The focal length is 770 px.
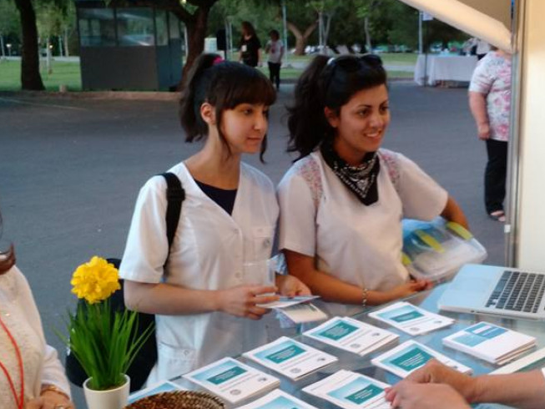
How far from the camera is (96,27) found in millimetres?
20466

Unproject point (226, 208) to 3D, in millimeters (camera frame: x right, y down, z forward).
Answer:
(-140, 12, 2357)

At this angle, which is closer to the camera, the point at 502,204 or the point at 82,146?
the point at 502,204

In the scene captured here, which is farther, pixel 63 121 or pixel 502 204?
pixel 63 121

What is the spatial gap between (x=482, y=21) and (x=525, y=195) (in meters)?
0.69

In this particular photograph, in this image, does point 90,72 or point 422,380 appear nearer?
point 422,380

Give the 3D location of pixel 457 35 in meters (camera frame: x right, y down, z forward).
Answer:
(7.97, -7.27, 32.94)

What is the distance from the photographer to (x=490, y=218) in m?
6.58

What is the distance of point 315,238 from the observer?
2.53 m

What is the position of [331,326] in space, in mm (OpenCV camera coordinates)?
(161, 332, 2078)

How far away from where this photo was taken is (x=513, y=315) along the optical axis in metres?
2.18

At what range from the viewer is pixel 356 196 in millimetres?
2533

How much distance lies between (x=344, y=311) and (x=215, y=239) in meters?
0.53

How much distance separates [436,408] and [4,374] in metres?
0.85

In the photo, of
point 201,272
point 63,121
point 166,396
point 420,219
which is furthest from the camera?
point 63,121

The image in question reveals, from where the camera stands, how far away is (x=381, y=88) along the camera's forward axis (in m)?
2.57

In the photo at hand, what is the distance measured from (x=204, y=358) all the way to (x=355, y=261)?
22.8 inches

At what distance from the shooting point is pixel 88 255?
5.64 metres

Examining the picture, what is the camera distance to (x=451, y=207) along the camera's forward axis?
9.36 feet

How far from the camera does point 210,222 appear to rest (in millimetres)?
2303

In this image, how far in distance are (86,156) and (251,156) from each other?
2.18 meters

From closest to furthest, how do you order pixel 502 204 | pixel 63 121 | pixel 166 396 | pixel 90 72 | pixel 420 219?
1. pixel 166 396
2. pixel 420 219
3. pixel 502 204
4. pixel 63 121
5. pixel 90 72

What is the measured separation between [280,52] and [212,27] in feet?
66.0
